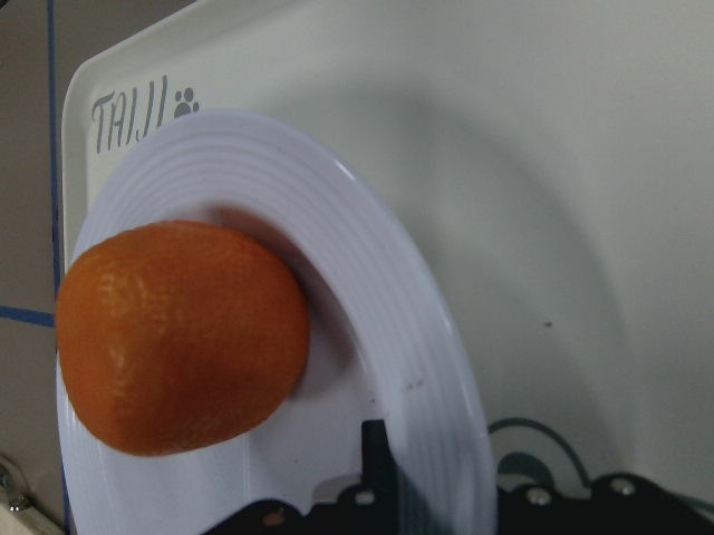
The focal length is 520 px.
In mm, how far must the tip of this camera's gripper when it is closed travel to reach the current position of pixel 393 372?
43

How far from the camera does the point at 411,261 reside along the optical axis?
124 mm

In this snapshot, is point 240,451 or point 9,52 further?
point 9,52

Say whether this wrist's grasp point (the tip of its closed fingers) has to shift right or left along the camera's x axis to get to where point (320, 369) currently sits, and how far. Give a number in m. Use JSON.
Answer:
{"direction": "left", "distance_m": 0.026}

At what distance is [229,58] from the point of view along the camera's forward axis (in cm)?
22.2

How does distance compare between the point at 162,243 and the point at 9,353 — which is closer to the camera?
the point at 162,243

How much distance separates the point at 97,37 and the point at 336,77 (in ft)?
0.639

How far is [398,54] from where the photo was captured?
16.9 cm

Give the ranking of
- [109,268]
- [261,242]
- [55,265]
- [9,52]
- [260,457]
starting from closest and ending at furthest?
[109,268]
[261,242]
[260,457]
[55,265]
[9,52]

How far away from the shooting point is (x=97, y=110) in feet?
0.969

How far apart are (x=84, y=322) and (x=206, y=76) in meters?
0.133

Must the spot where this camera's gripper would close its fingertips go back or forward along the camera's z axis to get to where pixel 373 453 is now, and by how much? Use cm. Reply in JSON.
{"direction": "back", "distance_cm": 3.1}

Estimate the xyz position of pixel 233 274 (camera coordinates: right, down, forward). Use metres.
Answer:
(-0.039, 0.003, 0.154)

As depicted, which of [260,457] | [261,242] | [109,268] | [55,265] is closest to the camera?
[109,268]

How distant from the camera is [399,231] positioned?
0.125 metres

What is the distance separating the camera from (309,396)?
185mm

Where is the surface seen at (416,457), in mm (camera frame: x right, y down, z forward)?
(13, 47, 124)

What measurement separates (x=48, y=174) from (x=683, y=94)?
36.9 centimetres

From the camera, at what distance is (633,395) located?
12.9 centimetres

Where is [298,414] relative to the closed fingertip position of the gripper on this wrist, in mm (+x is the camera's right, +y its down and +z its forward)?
(-35, -5, 31)

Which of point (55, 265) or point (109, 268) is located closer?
point (109, 268)

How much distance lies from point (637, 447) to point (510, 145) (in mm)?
86

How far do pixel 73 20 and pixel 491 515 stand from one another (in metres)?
0.360

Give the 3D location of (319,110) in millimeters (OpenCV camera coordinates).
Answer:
(-16, -57, 191)

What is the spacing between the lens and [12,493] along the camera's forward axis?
396 mm

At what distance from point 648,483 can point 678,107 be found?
0.280ft

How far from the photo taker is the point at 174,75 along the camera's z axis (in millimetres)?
248
